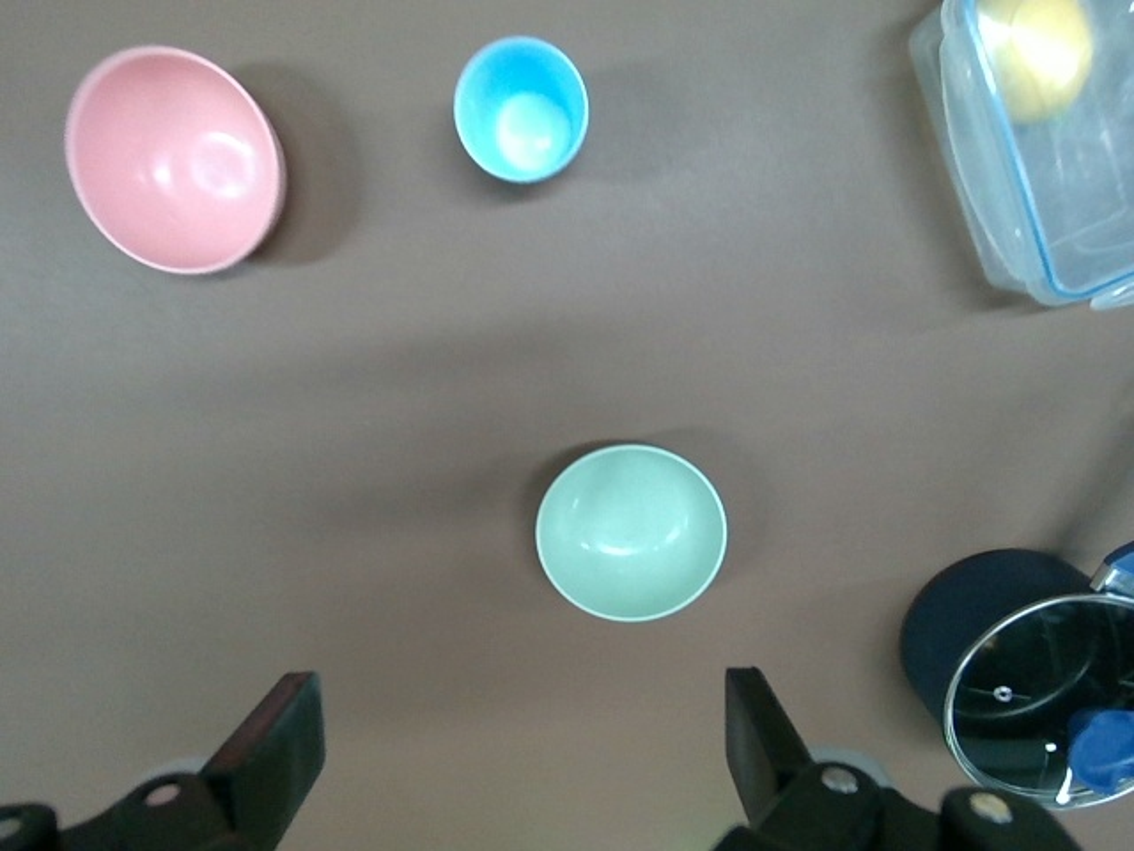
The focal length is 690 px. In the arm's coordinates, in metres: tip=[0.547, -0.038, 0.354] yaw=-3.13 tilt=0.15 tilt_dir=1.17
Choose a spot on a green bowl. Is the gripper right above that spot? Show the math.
Green bowl: at (631, 530)
Spot straight below the gripper: (580, 387)
Offset right in the image ~ 0.039 m
Offset up in the image ~ -0.112 m
Image right, in the arm's axes = (cos(yaw), sin(yaw)) = (cos(-3.13), sin(-3.13)) = (-1.000, -0.012)
Image up, in the arm's axes = (-sin(yaw), cos(yaw)) = (0.012, -1.000)
Move = offset right * image right + offset up * image up = 0.039 * (-1.000, -0.012) + (-0.112) * (0.012, -1.000) = (-0.040, 0.112) m
New position = tip + move = (0.547, -0.038) + (-0.040, 0.112) = (0.507, 0.074) m
Distance to move = sqrt((-0.040)**2 + 0.112**2) = 0.119 m
Lined up (within 0.02 m)? 0.119 >= 0.02, so no
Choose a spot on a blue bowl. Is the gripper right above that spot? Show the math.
Blue bowl: at (521, 110)
Spot straight below the gripper: (580, 387)
Offset right in the image ~ -0.039 m
Offset up in the image ~ 0.190 m
Image right, in the arm's axes = (cos(yaw), sin(yaw)) = (cos(-3.13), sin(-3.13)) = (-1.000, -0.012)
Image up, in the arm's axes = (-sin(yaw), cos(yaw)) = (0.012, -1.000)
Move = offset right * image right + offset up * image up = -0.039 * (-1.000, -0.012) + 0.190 * (0.012, -1.000) = (0.041, -0.190) m
New position = tip + move = (0.547, -0.038) + (0.041, -0.190) = (0.588, -0.228) m
Distance to move = sqrt(0.041**2 + (-0.190)**2) = 0.194 m
Lined up (within 0.02 m)? 0.194 >= 0.02, so no
